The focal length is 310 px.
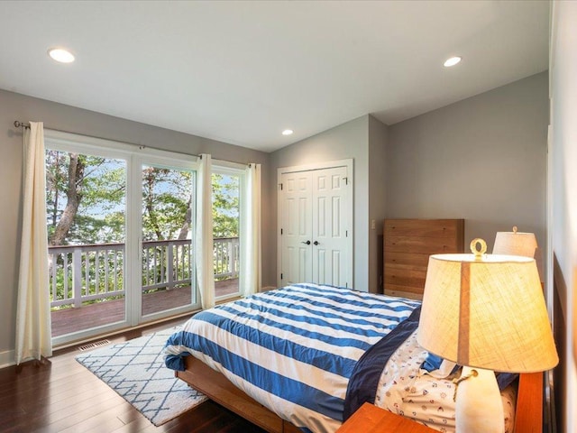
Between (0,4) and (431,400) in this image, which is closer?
(431,400)

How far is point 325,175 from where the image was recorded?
14.3 feet

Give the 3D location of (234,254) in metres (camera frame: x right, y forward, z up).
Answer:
(-0.83, 4.84, -0.59)

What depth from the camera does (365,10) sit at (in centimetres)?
209

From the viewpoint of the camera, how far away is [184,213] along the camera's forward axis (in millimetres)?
4066

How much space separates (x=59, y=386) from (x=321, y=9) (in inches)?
127

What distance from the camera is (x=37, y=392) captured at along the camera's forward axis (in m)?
2.21

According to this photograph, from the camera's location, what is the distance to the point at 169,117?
3.46m

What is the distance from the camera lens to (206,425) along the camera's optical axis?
1893 millimetres

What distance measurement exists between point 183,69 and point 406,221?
2927 mm

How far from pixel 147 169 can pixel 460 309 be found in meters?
3.67

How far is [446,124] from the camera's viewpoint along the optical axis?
4020 millimetres

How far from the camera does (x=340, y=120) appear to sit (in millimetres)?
4062

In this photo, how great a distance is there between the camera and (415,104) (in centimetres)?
382

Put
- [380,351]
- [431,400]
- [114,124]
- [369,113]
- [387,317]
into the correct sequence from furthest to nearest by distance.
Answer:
[369,113] > [114,124] > [387,317] > [380,351] > [431,400]

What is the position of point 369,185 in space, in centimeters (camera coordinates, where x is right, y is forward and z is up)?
(102, 396, 39)

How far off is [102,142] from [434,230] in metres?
3.74

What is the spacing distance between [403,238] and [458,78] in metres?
1.85

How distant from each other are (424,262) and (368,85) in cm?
209

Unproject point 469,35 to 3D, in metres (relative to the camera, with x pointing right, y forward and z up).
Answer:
(1.45, 2.52, 1.45)

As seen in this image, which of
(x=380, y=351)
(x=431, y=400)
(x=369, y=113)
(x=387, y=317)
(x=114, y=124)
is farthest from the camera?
(x=369, y=113)

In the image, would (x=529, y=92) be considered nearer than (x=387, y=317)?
No

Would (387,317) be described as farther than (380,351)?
Yes
